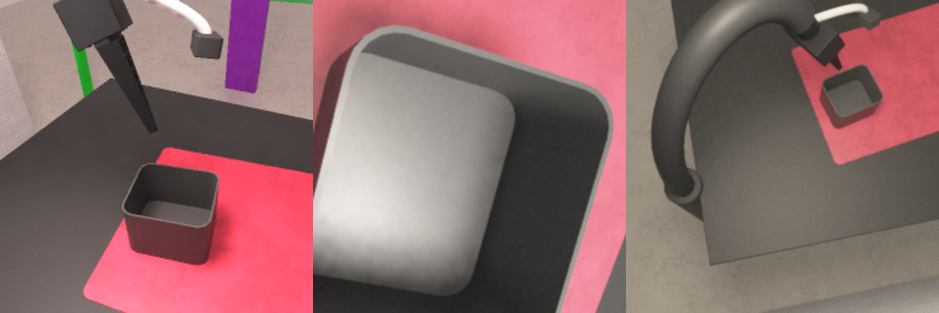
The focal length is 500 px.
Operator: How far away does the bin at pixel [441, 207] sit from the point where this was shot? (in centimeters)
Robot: 26.7 centimetres
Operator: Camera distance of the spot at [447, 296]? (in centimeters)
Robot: 27.4 centimetres
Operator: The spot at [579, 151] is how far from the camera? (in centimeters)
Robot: 21.4 centimetres
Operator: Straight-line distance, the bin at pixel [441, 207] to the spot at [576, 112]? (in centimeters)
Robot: 8.9 centimetres
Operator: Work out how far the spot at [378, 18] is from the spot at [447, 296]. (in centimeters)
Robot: 15.2 centimetres
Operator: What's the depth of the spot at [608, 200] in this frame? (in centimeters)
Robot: 30.6 centimetres
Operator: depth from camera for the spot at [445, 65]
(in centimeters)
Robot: 22.2 centimetres
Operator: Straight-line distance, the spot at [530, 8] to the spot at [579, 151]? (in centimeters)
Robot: 9.9 centimetres
